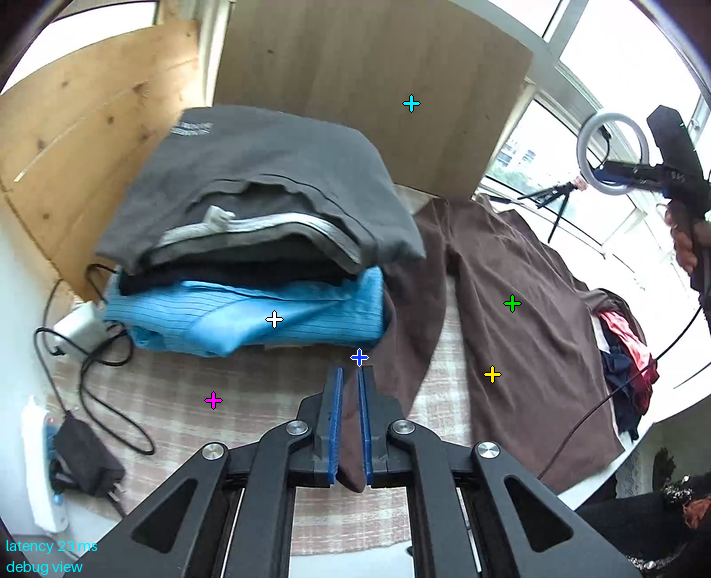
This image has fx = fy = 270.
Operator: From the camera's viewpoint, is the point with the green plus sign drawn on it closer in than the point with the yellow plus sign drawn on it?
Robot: Nope
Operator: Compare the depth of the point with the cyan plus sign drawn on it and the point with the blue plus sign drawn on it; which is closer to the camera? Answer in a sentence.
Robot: The point with the blue plus sign drawn on it is closer.
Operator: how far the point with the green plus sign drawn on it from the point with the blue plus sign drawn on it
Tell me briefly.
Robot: About 26.1 centimetres, straight-line.
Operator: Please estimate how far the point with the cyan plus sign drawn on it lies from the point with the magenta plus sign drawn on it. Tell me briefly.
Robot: roughly 49.2 centimetres
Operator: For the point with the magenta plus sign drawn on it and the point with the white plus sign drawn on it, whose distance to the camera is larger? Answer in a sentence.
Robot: The point with the magenta plus sign drawn on it is the more distant one.
